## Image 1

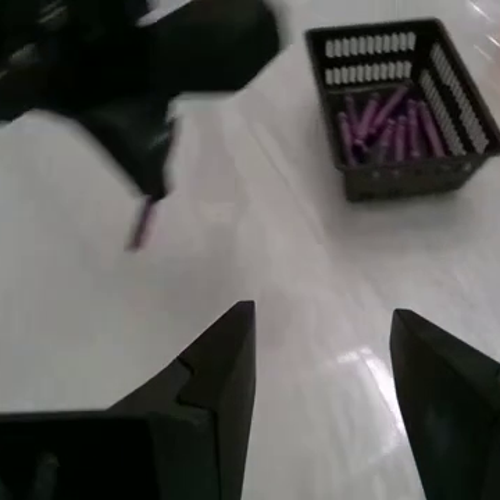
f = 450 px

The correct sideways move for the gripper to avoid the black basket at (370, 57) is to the left.
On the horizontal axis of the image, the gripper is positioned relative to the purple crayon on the left.
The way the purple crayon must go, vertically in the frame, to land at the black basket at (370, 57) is up.
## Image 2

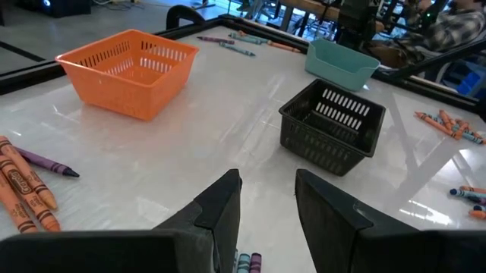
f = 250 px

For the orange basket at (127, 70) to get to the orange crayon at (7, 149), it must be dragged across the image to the left.
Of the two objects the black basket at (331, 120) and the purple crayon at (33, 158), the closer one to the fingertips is the purple crayon.
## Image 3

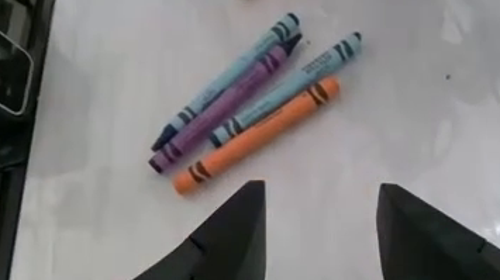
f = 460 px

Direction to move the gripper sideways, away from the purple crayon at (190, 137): right.
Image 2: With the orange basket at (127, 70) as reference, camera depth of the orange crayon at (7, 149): closer.
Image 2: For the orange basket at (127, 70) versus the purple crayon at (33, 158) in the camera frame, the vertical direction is up.
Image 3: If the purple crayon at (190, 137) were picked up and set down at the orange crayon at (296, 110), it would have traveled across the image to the right.
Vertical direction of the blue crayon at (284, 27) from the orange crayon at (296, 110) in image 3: up
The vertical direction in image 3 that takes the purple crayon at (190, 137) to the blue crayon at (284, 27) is up.
